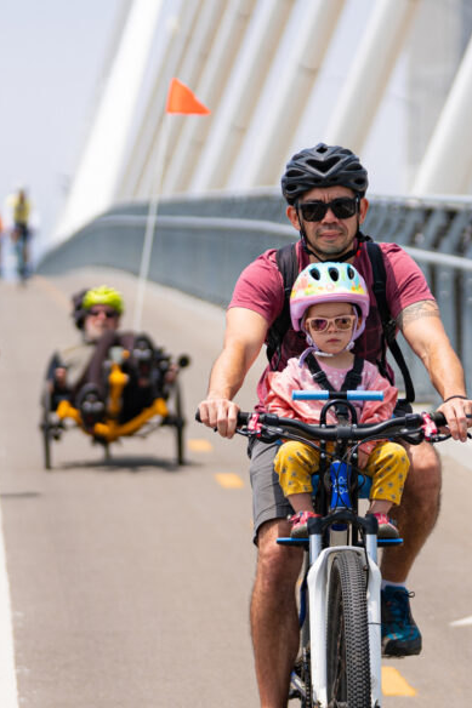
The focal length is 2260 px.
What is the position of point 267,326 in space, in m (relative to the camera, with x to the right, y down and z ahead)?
(0.09, -0.08, 6.69)

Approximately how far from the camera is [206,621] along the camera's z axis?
32.7 feet

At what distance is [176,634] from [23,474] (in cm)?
557

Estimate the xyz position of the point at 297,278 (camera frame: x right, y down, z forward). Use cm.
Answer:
(18, -22, 662)

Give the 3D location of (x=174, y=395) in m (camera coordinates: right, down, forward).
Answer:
(-0.42, 0.28, 15.33)

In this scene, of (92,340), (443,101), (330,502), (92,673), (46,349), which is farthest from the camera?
(443,101)

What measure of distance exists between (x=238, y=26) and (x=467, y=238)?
104 feet

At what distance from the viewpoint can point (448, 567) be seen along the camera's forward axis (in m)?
11.3

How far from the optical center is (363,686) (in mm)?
5950

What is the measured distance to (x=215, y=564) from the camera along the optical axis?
11.4 metres

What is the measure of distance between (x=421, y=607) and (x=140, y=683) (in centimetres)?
191

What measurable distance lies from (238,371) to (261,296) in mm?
274

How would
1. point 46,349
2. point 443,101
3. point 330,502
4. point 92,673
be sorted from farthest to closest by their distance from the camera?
point 443,101, point 46,349, point 92,673, point 330,502

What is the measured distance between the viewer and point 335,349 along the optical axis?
6535 millimetres

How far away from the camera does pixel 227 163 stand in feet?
152

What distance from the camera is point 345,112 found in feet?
102

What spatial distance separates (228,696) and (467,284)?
7.81 m

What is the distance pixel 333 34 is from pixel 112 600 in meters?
27.2

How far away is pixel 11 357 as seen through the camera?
24498 mm

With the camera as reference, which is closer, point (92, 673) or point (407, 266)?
point (407, 266)

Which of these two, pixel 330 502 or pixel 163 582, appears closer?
pixel 330 502

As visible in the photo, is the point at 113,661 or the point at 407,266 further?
the point at 113,661

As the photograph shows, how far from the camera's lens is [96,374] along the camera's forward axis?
15.1 meters
